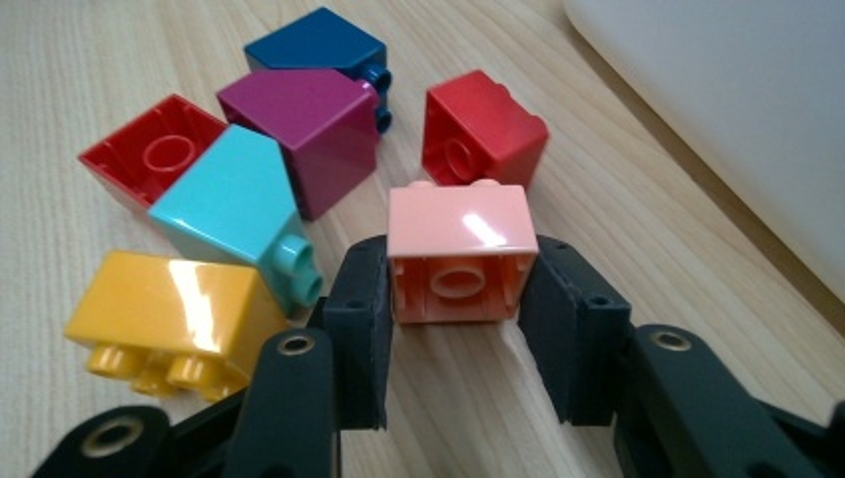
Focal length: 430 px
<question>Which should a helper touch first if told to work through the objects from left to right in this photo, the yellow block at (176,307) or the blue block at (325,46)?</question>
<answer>the yellow block</answer>
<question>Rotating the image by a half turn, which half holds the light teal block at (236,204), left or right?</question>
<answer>right</answer>
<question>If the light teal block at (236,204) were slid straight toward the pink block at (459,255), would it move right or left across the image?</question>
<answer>right</answer>
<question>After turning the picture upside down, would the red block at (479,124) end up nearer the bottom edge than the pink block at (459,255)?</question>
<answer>yes</answer>
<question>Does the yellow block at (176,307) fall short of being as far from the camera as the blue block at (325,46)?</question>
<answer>yes</answer>
